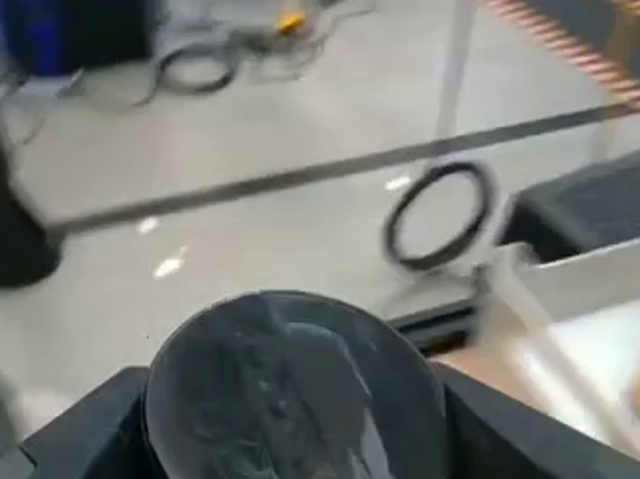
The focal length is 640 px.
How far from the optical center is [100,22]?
2147 mm

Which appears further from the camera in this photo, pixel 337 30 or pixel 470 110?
pixel 337 30

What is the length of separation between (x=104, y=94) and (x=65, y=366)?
44.40 inches

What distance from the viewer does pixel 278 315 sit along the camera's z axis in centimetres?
9.9

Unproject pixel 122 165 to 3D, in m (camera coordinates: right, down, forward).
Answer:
(-0.586, -0.221, 1.835)

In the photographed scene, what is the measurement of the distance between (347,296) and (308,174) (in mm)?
476

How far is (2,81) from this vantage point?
6.941 ft

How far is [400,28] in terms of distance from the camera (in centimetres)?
261.7

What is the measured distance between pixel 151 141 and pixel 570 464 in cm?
196.4

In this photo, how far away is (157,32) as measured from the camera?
2411 mm

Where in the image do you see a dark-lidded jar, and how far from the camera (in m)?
(294, 429), 0.085 m

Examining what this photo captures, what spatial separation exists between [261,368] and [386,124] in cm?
206.2

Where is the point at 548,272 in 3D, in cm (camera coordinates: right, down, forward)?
(11.9, 1.9, 35.7)

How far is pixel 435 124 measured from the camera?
212.7 centimetres

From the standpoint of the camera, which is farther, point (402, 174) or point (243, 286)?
point (402, 174)

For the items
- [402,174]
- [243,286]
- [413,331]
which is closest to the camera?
[413,331]

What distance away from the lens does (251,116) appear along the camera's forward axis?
2.084 meters

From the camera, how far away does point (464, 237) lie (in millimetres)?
1655
